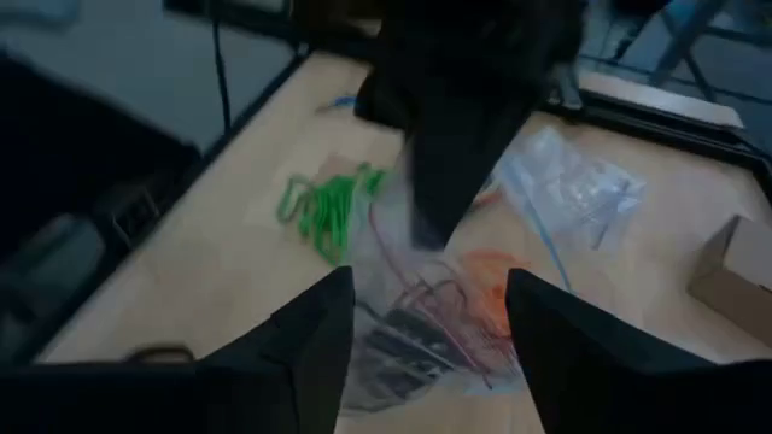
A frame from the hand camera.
Operator: To line the hand up with the cardboard box at pixel (730, 283), how far left or right, and how far up or down (m)? Reply in plain English.
Robot: Getting the TCP in line with the cardboard box at pixel (730, 283) takes 0.335 m to the right and 0.145 m down.
